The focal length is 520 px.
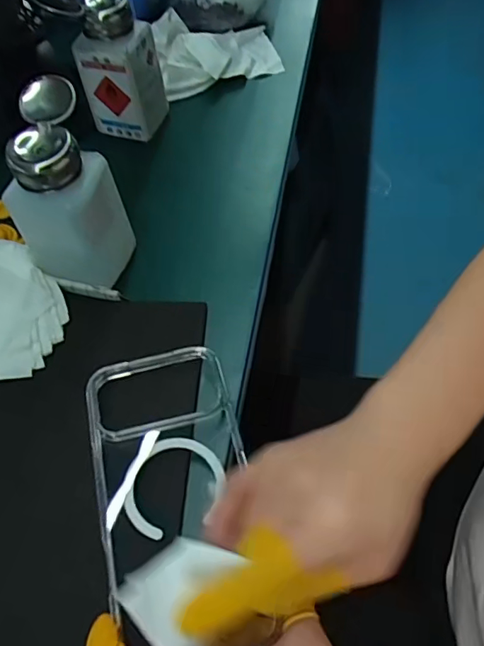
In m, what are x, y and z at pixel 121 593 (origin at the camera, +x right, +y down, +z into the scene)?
(-0.056, 0.125, 0.239)

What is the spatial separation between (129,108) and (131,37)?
5.2 cm

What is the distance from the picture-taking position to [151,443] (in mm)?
295

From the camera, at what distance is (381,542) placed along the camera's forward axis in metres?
0.23

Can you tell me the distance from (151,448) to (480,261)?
247mm

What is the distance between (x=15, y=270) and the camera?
36.1cm

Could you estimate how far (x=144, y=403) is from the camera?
310 millimetres

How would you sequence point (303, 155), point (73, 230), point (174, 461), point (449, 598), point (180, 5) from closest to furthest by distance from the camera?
point (174, 461) → point (73, 230) → point (449, 598) → point (180, 5) → point (303, 155)

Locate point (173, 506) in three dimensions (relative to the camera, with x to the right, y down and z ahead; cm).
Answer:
(-3.7, 9.8, 27.7)

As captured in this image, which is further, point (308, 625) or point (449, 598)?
point (449, 598)

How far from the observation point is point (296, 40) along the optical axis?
524mm

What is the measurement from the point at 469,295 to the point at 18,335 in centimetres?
29.1

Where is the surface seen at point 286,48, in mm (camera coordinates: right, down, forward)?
(44, -271, 521)

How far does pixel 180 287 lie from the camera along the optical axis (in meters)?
0.41

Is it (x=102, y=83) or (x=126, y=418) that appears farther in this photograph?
(x=102, y=83)

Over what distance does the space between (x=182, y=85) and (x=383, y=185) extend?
1044 mm

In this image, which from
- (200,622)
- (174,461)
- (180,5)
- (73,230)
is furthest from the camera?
(180,5)

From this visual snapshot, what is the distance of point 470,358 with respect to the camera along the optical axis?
0.31m

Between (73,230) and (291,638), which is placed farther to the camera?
(73,230)

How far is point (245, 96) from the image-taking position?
489mm

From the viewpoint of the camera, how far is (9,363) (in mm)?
331

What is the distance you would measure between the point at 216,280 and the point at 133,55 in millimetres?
178

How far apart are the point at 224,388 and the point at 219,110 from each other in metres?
0.29
